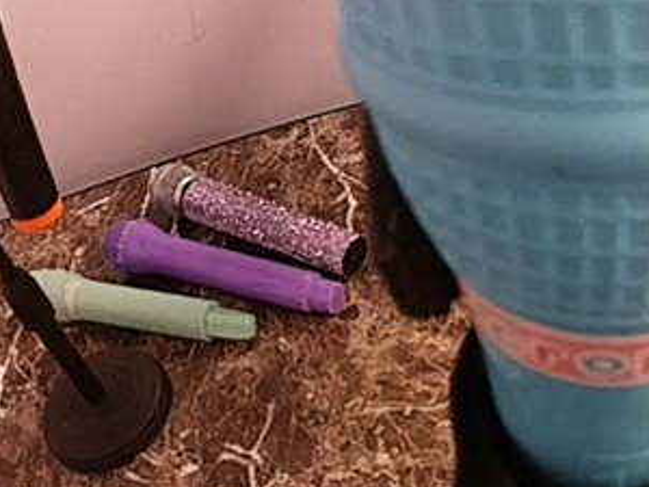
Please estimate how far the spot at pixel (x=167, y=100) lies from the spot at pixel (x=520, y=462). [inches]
31.2 inches

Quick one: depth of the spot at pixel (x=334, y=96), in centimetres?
85.7 centimetres

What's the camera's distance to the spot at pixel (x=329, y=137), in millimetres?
748 millimetres

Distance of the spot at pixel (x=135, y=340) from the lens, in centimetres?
60.0 centimetres

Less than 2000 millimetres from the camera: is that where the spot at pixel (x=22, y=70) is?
Yes

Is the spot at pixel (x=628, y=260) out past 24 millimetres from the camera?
Yes

